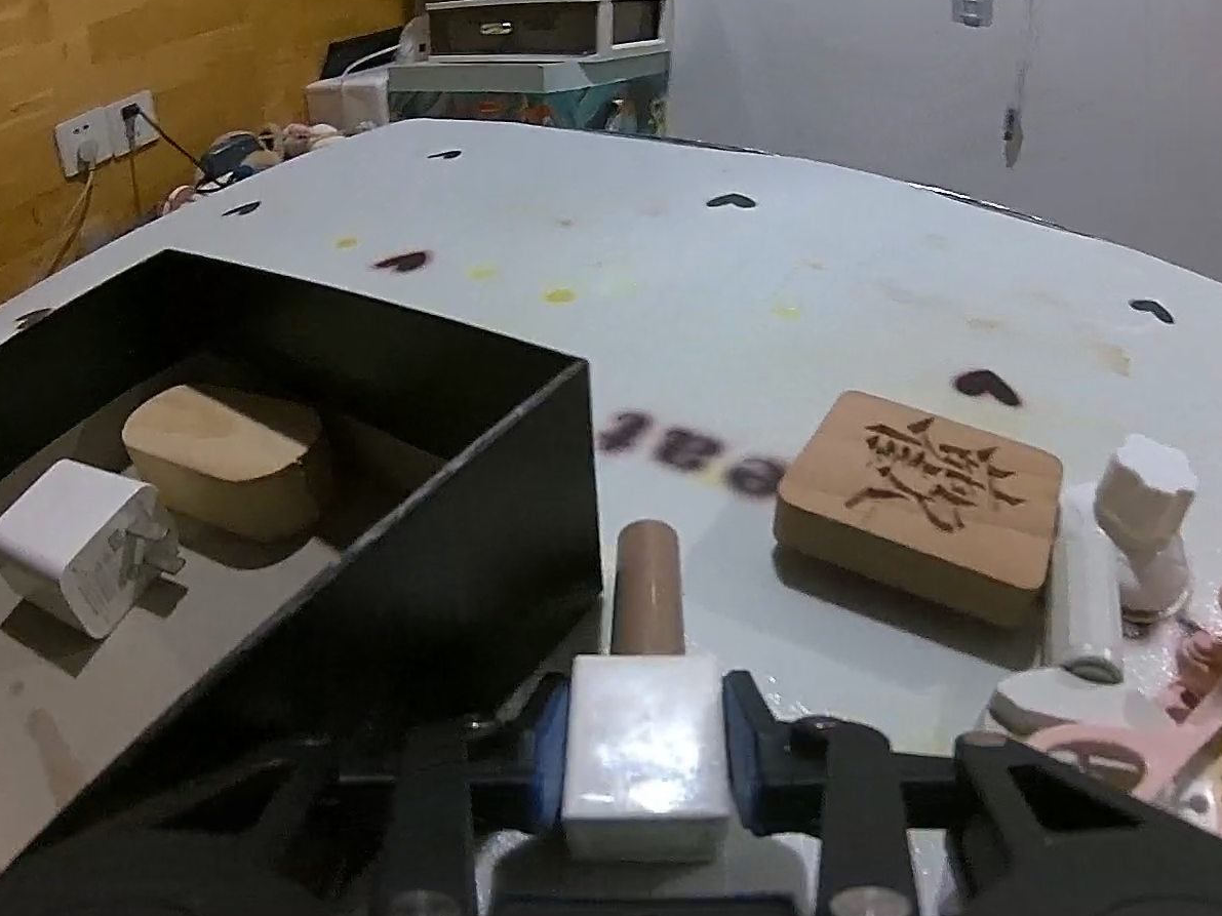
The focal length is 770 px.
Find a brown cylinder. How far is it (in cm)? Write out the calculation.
Location: (647, 590)
Edges: (615, 587), (681, 587)
Size in pixels = 681 - 615 = 66 px
Real size: about 1.5 cm
Depth = focal length * real size / size in pixels = 770 * 1.5 / 66 = 17.5 cm
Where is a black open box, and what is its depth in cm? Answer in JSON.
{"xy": [389, 323], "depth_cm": 18.0}
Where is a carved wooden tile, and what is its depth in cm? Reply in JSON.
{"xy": [917, 499], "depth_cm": 19.8}
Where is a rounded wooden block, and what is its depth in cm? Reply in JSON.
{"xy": [226, 456], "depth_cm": 20.1}
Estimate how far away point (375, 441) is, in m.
0.212
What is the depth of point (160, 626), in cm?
18.2
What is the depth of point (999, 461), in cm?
20.9
